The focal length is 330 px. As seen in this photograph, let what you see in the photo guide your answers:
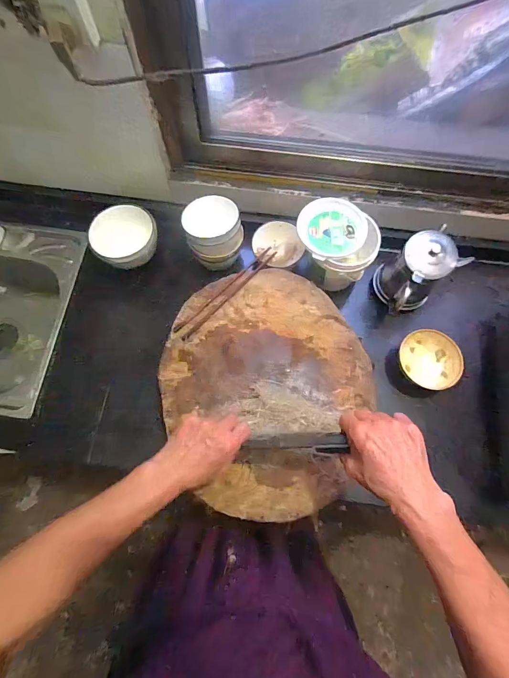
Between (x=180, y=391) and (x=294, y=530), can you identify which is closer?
(x=180, y=391)

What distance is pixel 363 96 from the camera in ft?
2.49

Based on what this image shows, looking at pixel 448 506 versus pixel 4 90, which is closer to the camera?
pixel 448 506

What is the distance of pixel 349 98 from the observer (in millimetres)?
762

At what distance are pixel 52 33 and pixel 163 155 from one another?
23.7 centimetres

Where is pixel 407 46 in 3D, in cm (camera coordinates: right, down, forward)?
(36.6, -70.4, 79.6)

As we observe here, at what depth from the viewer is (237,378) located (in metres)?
0.57

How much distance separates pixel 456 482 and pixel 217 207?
68.4cm

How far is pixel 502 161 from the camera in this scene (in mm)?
662

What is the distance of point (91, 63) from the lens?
0.44m

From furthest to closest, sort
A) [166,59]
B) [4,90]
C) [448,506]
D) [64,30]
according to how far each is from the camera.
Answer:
[4,90] → [166,59] → [64,30] → [448,506]

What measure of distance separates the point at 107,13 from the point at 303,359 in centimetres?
54.7

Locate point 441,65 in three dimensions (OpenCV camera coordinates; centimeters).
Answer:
(41.3, -60.4, 73.2)

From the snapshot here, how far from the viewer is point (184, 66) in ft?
1.66

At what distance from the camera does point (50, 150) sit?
0.65 m

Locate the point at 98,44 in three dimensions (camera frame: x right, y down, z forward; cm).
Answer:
(-20.4, -38.5, 43.3)

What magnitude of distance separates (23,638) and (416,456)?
0.40m

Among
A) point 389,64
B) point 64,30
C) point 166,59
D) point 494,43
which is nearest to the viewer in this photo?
point 64,30

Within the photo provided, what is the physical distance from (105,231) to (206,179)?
0.23m

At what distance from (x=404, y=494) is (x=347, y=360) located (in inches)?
9.86

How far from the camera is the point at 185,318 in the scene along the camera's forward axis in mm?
609

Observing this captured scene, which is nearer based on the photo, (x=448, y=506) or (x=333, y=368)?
(x=448, y=506)

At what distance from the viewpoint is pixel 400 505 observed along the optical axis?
343 mm
